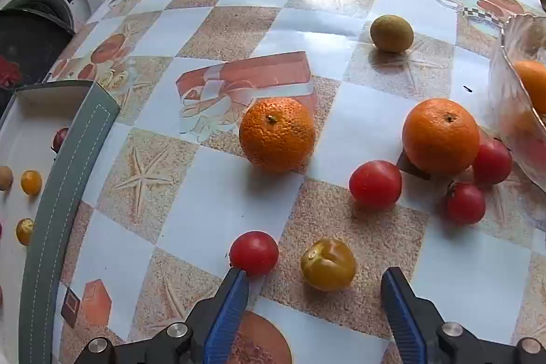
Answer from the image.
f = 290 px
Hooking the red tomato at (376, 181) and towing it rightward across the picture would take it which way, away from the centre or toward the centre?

Away from the centre

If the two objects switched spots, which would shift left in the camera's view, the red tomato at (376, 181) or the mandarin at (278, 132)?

The red tomato

